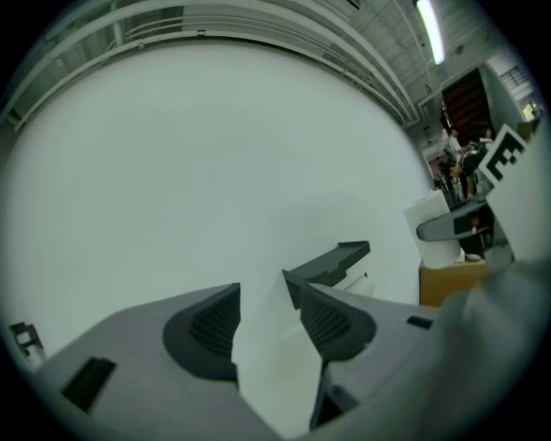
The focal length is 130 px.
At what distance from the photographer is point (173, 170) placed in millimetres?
210

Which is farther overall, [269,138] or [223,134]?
[269,138]

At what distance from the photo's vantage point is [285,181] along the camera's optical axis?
0.294 meters

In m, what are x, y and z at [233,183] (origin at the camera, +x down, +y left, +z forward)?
(-0.073, 0.084, 0.249)

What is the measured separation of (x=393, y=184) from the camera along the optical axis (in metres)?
0.566

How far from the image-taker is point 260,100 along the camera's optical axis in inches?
13.09

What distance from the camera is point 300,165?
32.2cm

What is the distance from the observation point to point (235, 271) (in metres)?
0.219

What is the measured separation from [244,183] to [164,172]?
0.165 metres

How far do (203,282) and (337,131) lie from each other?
66.2cm

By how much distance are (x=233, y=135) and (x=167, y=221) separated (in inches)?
9.40

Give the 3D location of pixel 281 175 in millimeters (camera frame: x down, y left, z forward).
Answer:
(-105, -15, 295)

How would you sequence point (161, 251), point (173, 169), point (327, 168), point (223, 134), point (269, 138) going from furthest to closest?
point (327, 168) > point (269, 138) > point (223, 134) > point (173, 169) > point (161, 251)

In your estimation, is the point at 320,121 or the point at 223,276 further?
the point at 320,121

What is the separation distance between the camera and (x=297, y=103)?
15.60 inches

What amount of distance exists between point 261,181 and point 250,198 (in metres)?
0.048

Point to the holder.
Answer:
[331,263]

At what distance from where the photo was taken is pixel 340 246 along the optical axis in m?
0.305
